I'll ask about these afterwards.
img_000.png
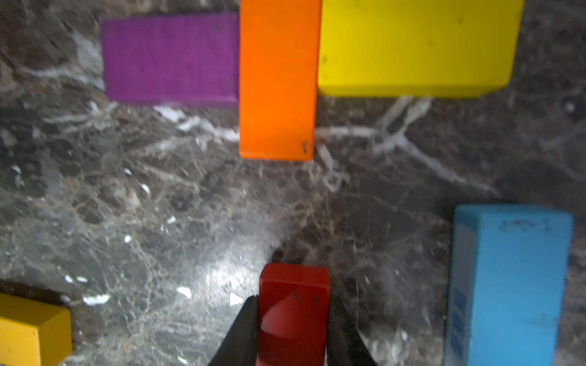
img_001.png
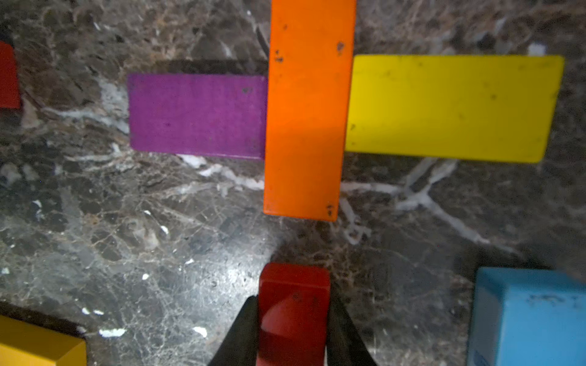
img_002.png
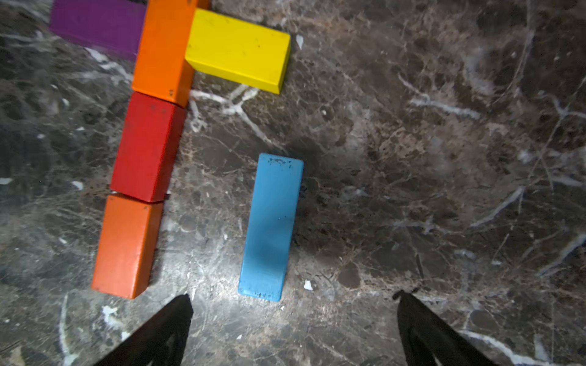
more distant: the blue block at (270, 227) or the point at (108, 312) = point at (108, 312)
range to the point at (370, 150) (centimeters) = 14.2
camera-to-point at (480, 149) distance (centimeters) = 14.0
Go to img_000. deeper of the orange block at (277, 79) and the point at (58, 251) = point at (58, 251)
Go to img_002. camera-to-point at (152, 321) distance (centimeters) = 7.6
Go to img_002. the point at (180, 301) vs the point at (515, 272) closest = point at (180, 301)
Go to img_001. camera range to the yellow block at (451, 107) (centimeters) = 6.6
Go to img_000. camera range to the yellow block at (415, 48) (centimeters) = 6.7
